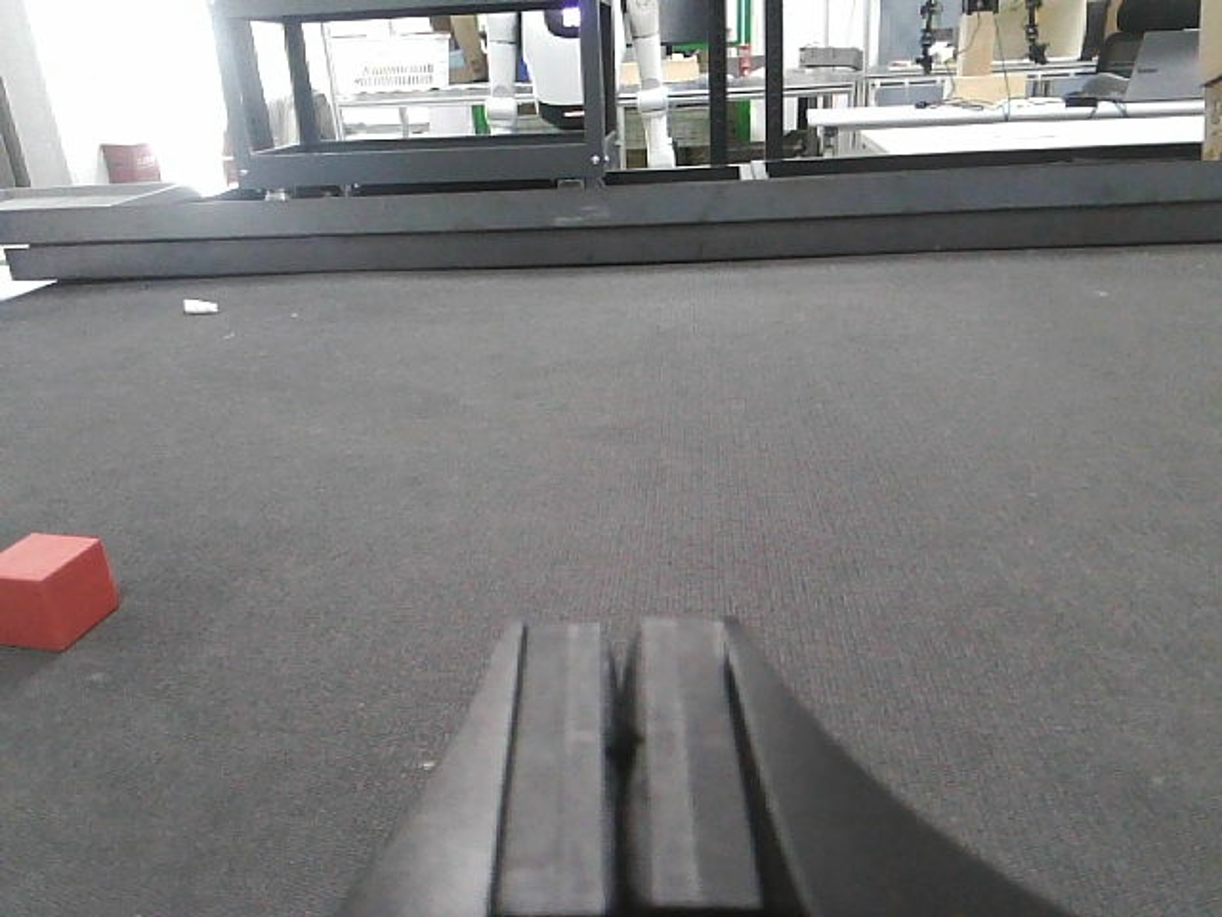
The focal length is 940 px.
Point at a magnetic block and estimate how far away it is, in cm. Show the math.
Location: (54, 587)
Edge pixels: (59, 535), (59, 650)
Apparent size = 650 - 535 = 115 px
Real size ≈ 4.9 cm
Distance = focal length × real size / apparent size = 940 × 4.9 / 115 = 40.1 cm
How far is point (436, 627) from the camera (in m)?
0.388
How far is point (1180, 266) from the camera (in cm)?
82.1
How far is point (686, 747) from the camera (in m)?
0.089
